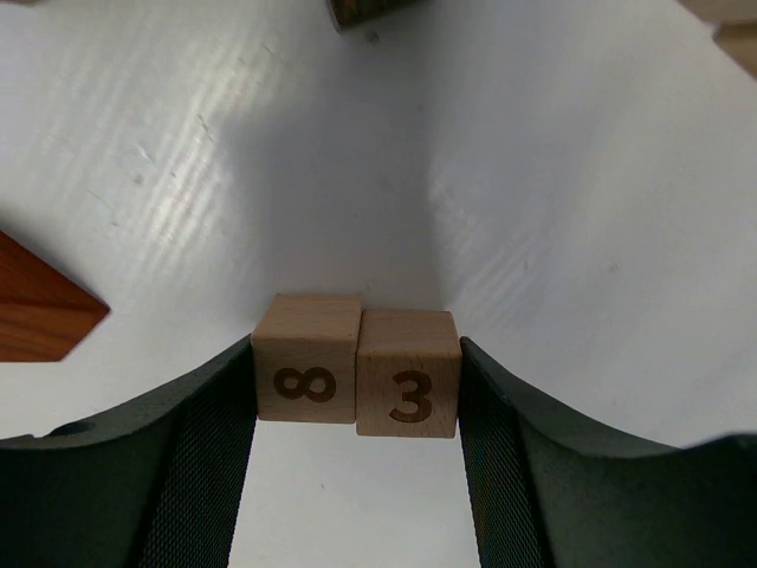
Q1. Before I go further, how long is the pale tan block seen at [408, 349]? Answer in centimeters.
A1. 4.1 centimeters

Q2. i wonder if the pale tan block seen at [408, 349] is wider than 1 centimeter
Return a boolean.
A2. True

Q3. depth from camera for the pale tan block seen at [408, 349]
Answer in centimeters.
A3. 12.9 centimeters

